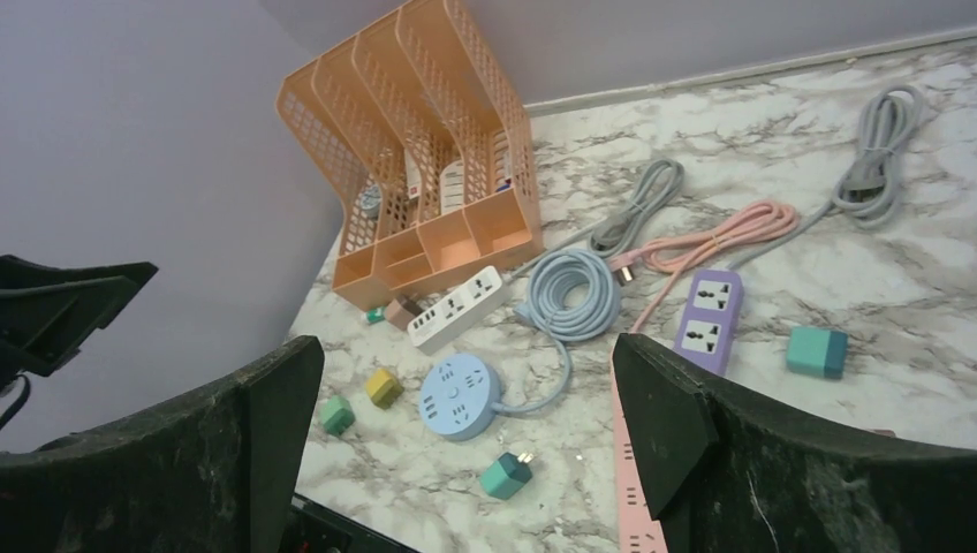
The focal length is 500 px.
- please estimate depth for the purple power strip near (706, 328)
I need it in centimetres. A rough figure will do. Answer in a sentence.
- I'd estimate 52 cm.
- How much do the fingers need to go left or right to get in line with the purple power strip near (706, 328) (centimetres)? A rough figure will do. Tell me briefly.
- Approximately 23 cm to the right.
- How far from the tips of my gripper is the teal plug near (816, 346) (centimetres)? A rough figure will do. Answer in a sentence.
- I estimate 44 cm.
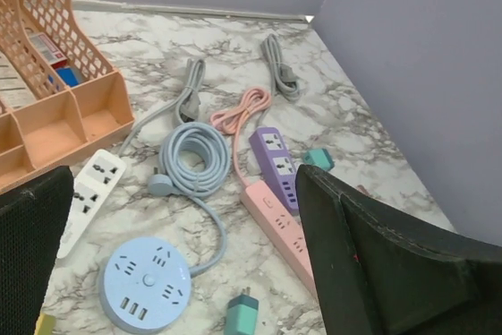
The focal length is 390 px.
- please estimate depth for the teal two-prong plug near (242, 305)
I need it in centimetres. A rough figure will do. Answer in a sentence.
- I'd estimate 48 cm.
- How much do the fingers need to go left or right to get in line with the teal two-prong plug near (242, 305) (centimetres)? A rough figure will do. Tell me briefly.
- Approximately 6 cm to the right.
